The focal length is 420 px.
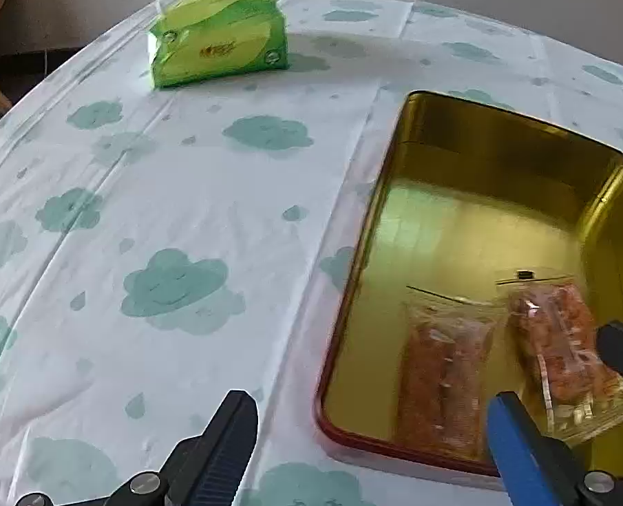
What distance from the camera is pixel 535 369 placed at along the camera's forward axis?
0.634ft

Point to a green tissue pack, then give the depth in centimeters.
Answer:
(218, 38), 35.8 centimeters

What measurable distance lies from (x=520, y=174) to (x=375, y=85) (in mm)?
159

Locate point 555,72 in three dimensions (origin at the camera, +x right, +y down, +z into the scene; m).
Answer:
(0.284, -0.227, 0.419)

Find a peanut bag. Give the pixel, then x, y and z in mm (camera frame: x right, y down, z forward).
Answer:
(566, 350), at (132, 49, 188)

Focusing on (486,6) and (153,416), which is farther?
(486,6)

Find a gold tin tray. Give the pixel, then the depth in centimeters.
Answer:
(513, 152), 29.0 centimeters

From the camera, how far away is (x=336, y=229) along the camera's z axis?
10.57 inches

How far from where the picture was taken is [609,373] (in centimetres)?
17.4

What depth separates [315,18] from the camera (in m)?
0.481

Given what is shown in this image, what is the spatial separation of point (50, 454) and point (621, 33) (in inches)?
57.06

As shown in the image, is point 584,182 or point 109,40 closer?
point 584,182

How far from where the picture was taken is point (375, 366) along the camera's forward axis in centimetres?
21.0

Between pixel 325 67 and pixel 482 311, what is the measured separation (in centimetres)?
29.3

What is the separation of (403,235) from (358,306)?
0.197 feet

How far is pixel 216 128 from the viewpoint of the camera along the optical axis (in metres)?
0.336

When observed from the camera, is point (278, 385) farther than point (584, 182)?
No

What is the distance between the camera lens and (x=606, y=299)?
23.0 cm

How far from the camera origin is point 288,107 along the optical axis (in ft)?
1.156

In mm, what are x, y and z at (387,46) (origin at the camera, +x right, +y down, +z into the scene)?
(77, -232, 429)
